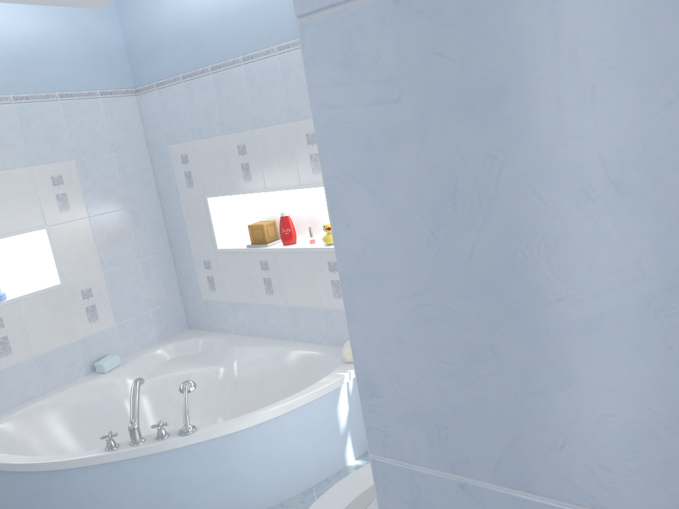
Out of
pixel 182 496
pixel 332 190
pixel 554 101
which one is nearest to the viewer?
pixel 554 101

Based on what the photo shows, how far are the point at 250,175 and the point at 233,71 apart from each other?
557mm

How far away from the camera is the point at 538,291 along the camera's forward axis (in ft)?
1.15

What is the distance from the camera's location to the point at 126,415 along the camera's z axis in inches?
130

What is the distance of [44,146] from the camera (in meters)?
3.23

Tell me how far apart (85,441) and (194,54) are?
7.25ft

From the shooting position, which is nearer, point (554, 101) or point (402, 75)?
point (554, 101)

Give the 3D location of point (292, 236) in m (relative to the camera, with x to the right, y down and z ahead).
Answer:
(-0.26, -0.10, 3.30)

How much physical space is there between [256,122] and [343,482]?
2.25 metres

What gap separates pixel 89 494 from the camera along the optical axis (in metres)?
2.48

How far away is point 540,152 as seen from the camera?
1.08 feet

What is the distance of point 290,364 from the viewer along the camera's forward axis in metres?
3.30

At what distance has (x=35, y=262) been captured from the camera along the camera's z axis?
11.1ft

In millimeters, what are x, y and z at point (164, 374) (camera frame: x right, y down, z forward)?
(-1034, 708, 3478)

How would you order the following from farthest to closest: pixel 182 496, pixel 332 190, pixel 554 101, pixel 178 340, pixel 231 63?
pixel 178 340 → pixel 231 63 → pixel 182 496 → pixel 332 190 → pixel 554 101

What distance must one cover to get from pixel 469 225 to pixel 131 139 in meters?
3.63

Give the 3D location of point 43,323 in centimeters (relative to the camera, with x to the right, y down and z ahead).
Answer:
(-162, 38, 323)

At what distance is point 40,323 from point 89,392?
1.52 feet

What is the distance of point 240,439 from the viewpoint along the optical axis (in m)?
2.55

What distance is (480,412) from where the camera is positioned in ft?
1.31

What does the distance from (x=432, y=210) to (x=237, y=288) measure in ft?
10.8

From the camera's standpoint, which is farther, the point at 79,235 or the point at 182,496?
the point at 79,235

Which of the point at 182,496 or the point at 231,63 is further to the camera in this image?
the point at 231,63
